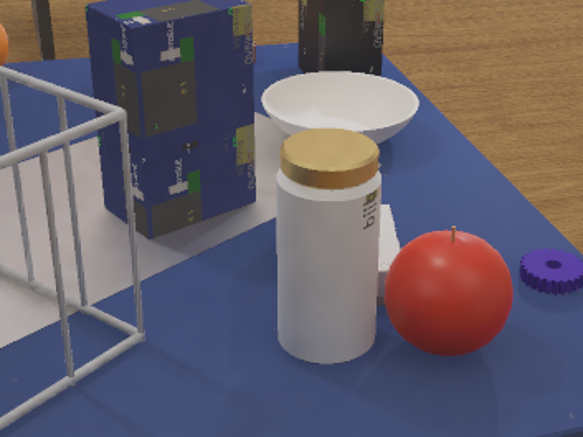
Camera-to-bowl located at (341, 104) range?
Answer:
99.7 centimeters
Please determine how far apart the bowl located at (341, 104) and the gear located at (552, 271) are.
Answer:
33.6 centimeters
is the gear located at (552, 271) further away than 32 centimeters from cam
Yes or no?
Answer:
Yes
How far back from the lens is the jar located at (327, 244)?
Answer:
60.6 centimeters
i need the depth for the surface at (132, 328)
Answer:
68.1 centimeters
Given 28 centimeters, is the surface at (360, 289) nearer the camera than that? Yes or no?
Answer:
No
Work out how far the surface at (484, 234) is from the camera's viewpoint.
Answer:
79.8 centimeters
